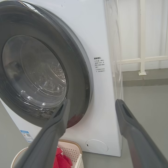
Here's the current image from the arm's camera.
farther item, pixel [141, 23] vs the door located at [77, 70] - pixel [141, 23]
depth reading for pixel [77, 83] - 13.3 inches
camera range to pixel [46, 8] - 12.1 inches
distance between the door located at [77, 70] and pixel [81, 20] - 5.1 inches
